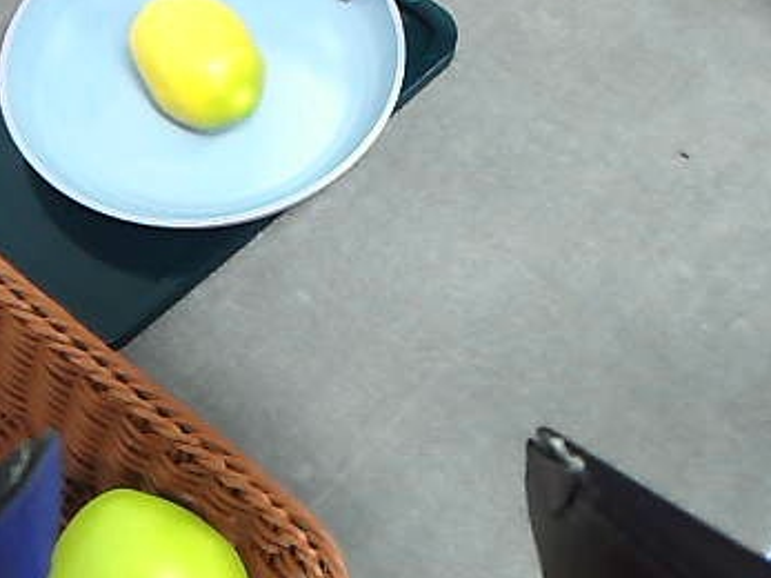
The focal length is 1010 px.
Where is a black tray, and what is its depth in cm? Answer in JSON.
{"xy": [114, 272], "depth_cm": 46.6}
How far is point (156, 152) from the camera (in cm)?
49.8
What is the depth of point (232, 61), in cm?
46.6
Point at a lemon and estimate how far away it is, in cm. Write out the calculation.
Position in the image: (198, 58)
Edges: (147, 84), (250, 32)
Size in pixels = √((250 − 147)² + (84 − 32)²) = 115 px
True size ≈ 5.5 cm
Depth = focal length × true size ÷ size in pixels = 1010 × 5.5 ÷ 115 = 48.3 cm
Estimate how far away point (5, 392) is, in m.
0.422
